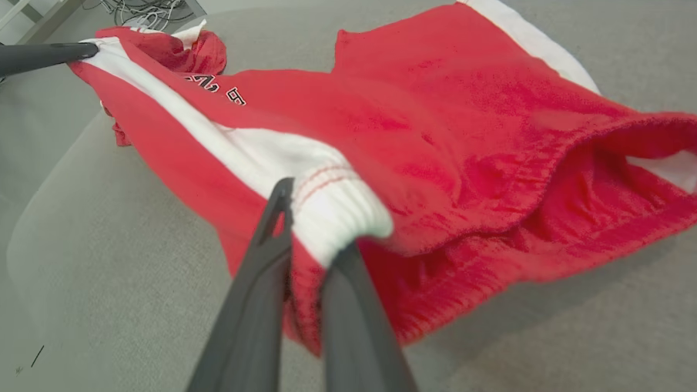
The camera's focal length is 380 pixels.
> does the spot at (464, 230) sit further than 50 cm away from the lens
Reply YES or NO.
NO
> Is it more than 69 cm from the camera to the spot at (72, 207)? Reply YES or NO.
NO
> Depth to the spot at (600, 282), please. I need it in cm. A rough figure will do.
~20 cm
